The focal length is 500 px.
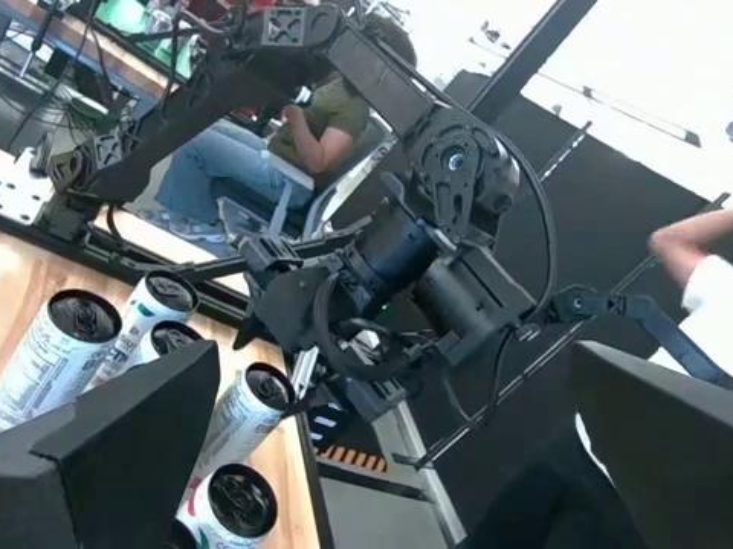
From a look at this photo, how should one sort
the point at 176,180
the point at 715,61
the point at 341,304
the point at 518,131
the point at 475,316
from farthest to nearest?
1. the point at 715,61
2. the point at 518,131
3. the point at 176,180
4. the point at 341,304
5. the point at 475,316

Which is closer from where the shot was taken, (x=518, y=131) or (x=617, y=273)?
(x=617, y=273)

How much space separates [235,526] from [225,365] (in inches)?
15.02

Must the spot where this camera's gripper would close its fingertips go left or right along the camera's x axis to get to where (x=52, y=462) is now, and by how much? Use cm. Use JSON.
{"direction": "left", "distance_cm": 4.4}

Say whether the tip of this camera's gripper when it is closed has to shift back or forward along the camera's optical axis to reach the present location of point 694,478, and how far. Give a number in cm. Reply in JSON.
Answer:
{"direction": "back", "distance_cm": 3.5}

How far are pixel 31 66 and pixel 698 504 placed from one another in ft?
9.661

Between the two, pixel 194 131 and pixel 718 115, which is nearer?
pixel 194 131

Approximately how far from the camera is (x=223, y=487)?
33.1 centimetres

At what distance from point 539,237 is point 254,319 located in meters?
2.284

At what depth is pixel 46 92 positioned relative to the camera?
2262 millimetres

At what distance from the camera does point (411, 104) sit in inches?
14.77

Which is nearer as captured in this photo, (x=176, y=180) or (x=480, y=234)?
(x=480, y=234)

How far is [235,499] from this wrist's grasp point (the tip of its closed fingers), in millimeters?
275

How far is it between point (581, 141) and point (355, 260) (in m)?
2.587

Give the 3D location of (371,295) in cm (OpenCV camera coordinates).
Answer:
(0.4, 1.5, 36.8)

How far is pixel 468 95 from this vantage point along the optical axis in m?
3.295

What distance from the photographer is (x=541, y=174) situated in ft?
8.752

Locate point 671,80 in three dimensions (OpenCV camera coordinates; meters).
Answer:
(2.047, -1.310, 3.351)

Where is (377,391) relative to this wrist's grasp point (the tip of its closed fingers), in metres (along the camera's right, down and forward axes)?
(0.001, 0.068, 0.264)

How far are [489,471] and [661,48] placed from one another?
296.2 cm

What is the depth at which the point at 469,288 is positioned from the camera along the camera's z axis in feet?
1.113

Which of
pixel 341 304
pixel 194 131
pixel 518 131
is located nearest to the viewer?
pixel 341 304

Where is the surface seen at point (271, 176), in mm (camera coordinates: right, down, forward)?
(-371, -382, 1916)

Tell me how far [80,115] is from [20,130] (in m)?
0.421

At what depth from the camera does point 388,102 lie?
15.15 inches

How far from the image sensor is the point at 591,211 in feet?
7.848

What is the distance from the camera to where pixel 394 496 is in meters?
2.136
